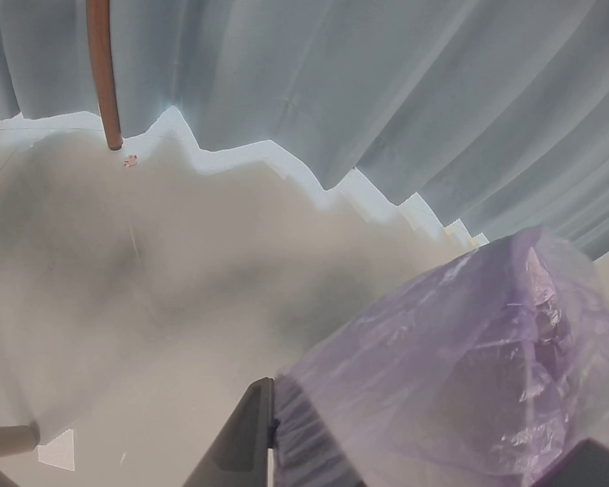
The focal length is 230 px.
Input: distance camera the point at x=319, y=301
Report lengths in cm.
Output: 32.4
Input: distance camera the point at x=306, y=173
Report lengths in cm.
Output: 46.7
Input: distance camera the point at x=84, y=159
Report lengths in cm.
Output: 25.8
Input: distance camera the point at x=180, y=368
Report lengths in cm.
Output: 19.6
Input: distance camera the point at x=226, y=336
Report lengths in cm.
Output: 23.7
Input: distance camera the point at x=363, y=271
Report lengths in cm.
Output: 40.9
